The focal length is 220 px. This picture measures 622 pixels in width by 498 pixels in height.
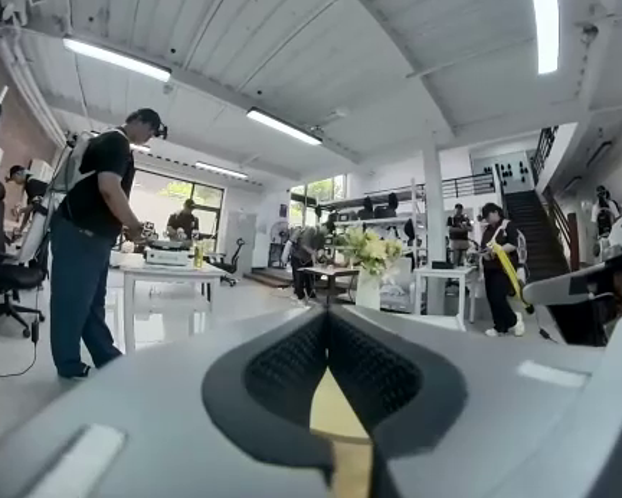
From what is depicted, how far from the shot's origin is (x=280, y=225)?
18.660 feet

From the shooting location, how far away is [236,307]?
3.543 meters

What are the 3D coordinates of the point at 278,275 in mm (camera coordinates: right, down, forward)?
(-848, 708, 5780)

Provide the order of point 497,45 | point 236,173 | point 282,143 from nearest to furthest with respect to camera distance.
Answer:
1. point 497,45
2. point 282,143
3. point 236,173

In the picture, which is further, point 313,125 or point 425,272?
point 313,125

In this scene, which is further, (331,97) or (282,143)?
(282,143)

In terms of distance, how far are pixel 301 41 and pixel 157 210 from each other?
479.3 cm

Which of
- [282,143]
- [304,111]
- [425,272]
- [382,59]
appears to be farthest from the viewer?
[282,143]

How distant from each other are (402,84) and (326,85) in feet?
3.142

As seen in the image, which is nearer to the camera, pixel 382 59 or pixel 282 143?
pixel 382 59

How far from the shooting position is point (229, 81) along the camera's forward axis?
213.2 centimetres

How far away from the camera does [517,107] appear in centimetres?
188.6

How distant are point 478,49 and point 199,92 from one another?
3.176m

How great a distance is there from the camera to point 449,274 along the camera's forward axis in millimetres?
2169

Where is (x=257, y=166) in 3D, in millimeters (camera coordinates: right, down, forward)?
(-1262, -1853, 4638)

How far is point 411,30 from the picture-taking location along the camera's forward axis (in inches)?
48.39

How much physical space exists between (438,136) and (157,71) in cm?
404.9

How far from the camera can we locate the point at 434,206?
3043 millimetres

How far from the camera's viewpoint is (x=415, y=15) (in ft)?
3.453

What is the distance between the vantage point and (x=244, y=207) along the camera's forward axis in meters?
5.312

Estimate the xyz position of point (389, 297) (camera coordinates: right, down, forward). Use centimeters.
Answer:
(92.6, 60.2, 254.2)

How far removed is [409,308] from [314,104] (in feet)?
10.156

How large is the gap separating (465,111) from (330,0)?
249.7 cm
